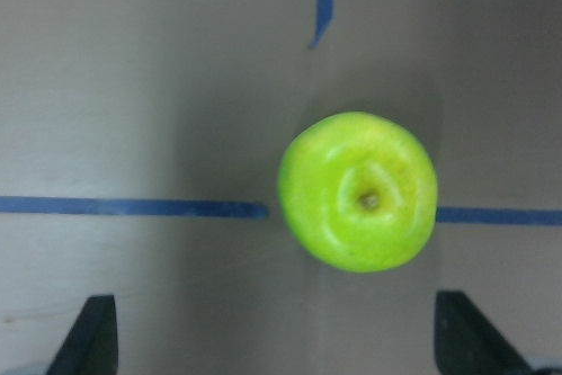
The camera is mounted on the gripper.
the apple distance from lens - 26.5 cm
TCP vertical move in camera frame for the apple - Up
gripper lateral delta to the apple - Right 5.1 cm
